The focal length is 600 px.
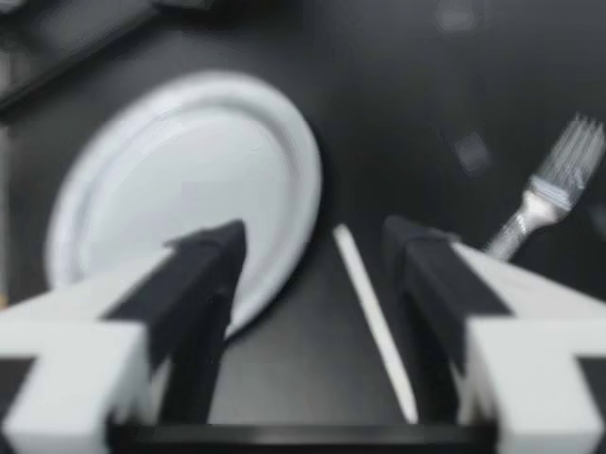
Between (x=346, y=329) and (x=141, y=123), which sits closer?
(x=346, y=329)

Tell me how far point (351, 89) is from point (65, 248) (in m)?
0.281

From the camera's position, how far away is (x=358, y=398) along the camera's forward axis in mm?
385

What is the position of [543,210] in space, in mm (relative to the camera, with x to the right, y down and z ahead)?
(154, -16, 383)

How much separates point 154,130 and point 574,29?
35.2cm

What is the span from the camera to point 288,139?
0.472 meters

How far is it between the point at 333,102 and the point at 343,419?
0.805ft

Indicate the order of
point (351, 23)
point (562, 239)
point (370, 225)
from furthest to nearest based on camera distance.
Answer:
1. point (351, 23)
2. point (370, 225)
3. point (562, 239)

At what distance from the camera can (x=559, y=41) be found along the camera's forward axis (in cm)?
42.7

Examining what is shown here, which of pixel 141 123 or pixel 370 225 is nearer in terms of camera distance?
pixel 370 225

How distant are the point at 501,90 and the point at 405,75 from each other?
0.075 meters

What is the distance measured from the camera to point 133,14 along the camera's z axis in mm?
624

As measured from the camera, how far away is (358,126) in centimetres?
46.6

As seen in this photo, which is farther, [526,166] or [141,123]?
[141,123]

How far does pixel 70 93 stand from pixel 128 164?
14.6 centimetres

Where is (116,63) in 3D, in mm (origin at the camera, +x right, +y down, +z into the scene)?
(-188, -177, 620)

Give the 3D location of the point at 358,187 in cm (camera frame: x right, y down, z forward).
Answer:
(4.3, -3.5, 44.5)

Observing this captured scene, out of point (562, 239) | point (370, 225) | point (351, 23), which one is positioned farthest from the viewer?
point (351, 23)

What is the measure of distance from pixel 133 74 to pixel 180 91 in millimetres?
84

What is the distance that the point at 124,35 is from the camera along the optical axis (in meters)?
0.632

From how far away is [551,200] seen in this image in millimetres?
383

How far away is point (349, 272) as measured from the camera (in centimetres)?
42.0

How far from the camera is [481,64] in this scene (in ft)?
1.449
